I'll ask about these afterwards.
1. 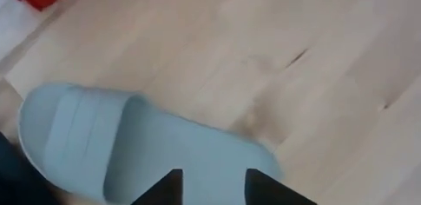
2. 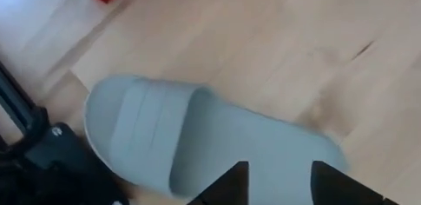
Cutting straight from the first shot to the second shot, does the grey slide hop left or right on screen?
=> right
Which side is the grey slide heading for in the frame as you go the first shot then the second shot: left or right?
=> right
